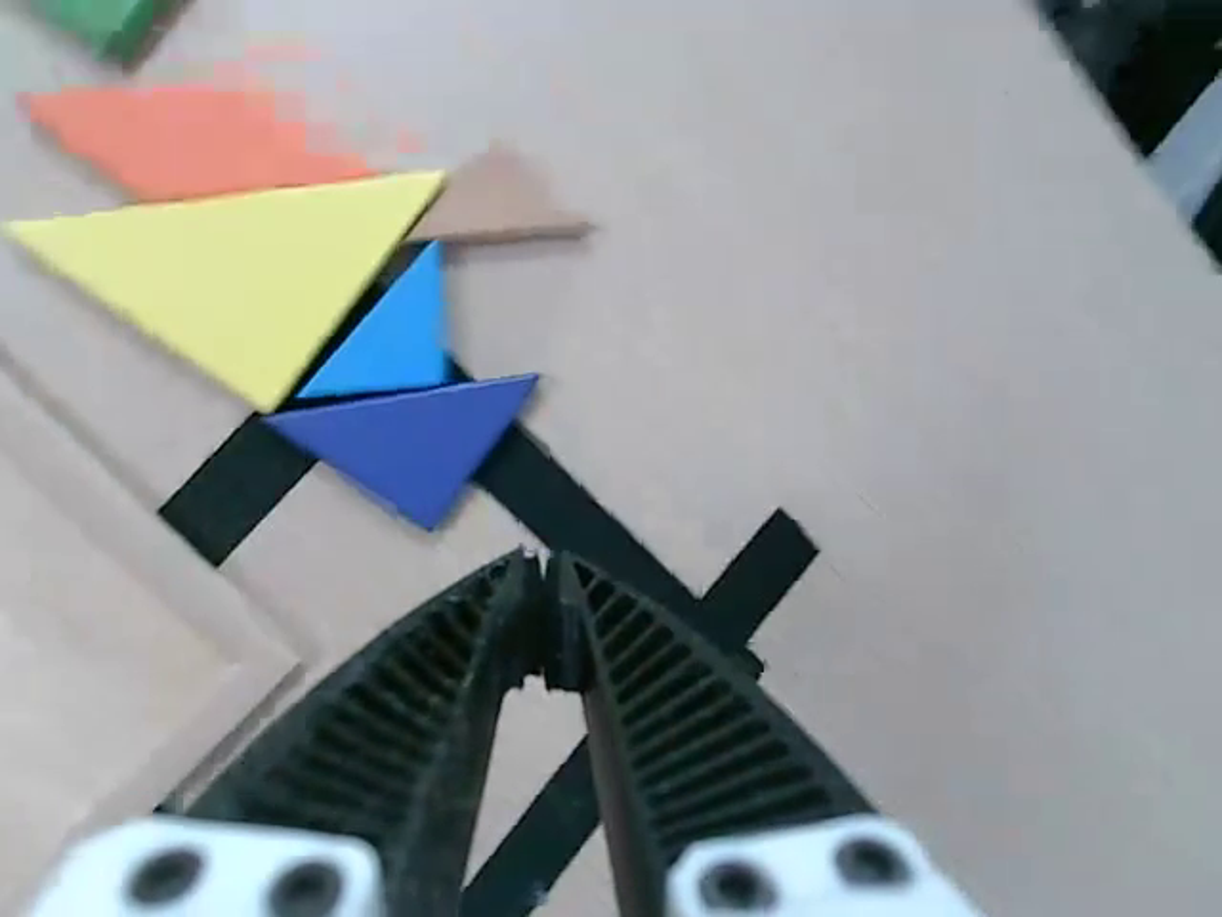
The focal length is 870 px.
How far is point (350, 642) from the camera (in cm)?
21.5
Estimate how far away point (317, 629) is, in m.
0.21
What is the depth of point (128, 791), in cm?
20.2
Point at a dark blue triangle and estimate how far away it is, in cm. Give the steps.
Location: (409, 447)
Endpoints: (402, 395), (422, 525)
Apparent size = √((422 − 402)² + (525 − 395)²) = 132 px
Real size ≈ 3.2 cm
Distance = focal length × real size / apparent size = 870 × 3.2 / 132 = 21.1 cm
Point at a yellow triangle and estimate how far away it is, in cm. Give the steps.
Location: (243, 281)
Endpoints: (223, 197), (247, 398)
Apparent size = √((247 − 223)² + (398 − 197)²) = 202 px
Real size ≈ 4.7 cm
Distance = focal length × real size / apparent size = 870 × 4.7 / 202 = 20.2 cm
